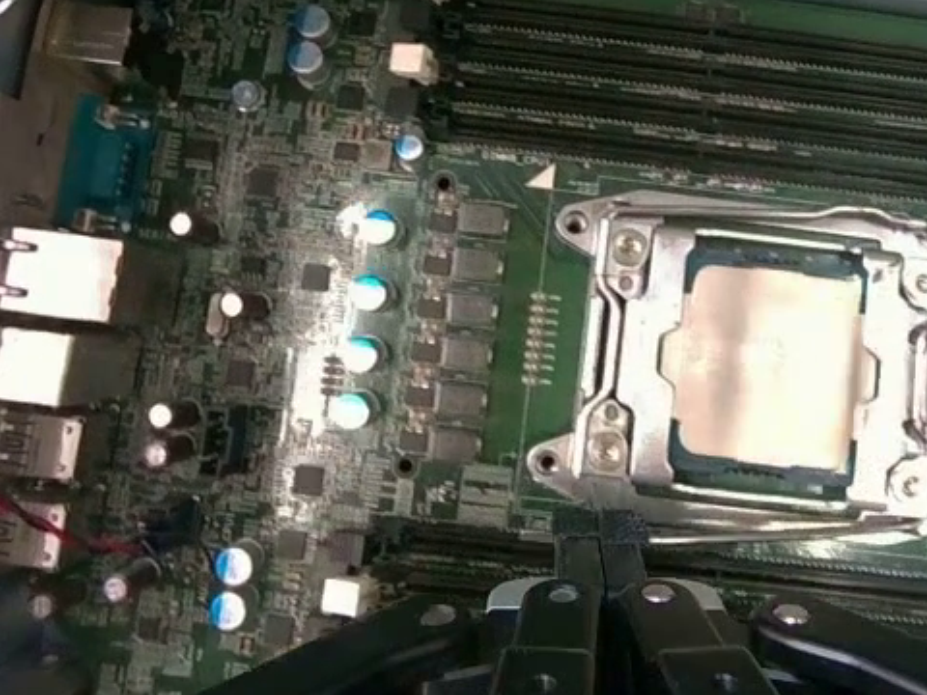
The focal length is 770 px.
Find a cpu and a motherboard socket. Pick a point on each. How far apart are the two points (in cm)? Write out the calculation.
Cpu: pixel (759, 373), depth: about 17.4 cm
Motherboard socket: pixel (601, 354), depth: about 17.7 cm
Difference across the image: about 3.6 cm
Depth difference = 17.7 - 17.4 = 0.3 cm
Distance = sqrt(difference across the image^2 + depth difference^2) = sqrt(3.6^2 + 0.3^2) = 3.6 cm
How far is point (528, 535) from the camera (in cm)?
17.4
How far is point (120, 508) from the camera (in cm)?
16.9
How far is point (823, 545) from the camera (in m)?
0.176
